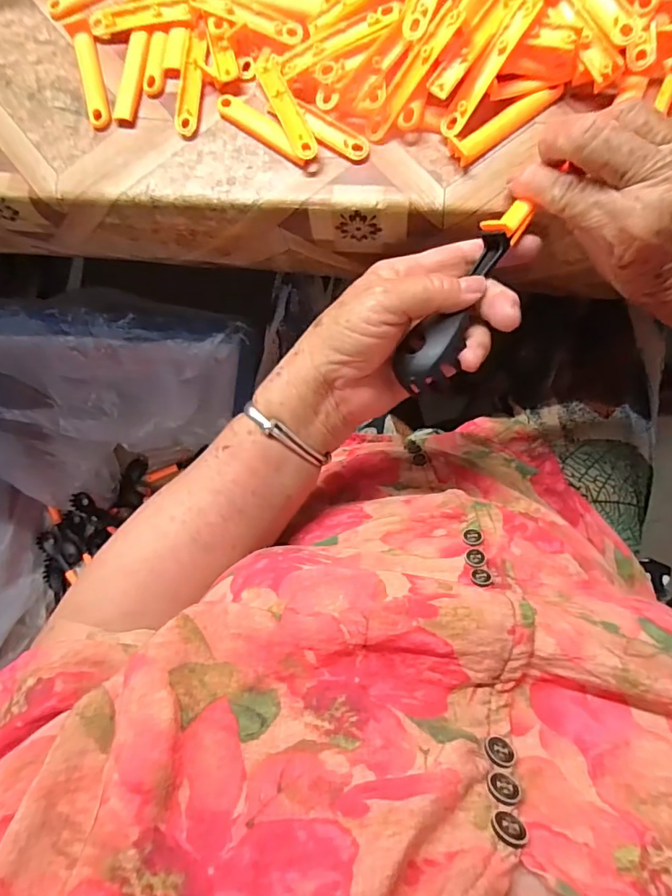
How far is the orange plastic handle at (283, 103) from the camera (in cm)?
30.8
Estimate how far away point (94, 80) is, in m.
0.328
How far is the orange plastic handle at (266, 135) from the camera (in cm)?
31.2
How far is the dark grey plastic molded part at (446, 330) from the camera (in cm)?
27.2
